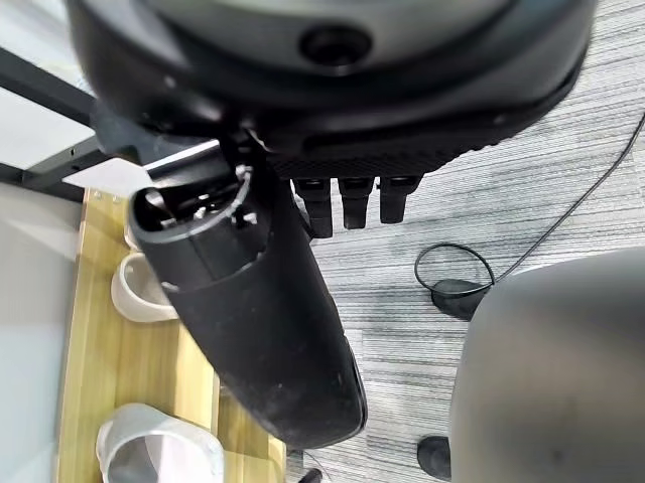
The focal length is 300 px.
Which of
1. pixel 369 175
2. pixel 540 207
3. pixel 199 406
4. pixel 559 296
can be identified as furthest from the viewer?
pixel 540 207

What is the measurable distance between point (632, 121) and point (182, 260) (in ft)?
2.396

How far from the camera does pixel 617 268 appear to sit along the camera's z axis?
126mm

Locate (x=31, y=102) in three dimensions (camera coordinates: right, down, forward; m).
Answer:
(-0.270, -0.137, 0.274)

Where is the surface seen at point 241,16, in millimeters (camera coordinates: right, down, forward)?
(-11, -31, 40)

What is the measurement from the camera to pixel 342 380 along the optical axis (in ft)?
0.321

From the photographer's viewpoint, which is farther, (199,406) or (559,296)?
(199,406)

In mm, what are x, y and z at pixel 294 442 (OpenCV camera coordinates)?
(-9, 63, 98)

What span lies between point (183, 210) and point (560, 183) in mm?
655

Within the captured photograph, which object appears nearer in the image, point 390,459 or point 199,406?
point 199,406

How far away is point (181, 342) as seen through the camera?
1.427ft

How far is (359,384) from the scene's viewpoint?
110mm

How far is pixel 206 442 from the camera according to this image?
1.232 feet

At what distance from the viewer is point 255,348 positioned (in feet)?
0.250

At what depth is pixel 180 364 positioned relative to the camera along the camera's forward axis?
16.95 inches

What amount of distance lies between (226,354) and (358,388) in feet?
0.179

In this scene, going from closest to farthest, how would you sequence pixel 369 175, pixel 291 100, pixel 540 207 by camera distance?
pixel 291 100 → pixel 369 175 → pixel 540 207

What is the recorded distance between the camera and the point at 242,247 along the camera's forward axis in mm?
64

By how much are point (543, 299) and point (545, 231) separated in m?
0.499

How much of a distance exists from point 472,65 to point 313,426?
10.1 cm

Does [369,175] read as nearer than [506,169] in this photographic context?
Yes

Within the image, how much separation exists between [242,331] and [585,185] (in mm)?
657

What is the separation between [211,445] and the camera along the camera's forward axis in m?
0.373
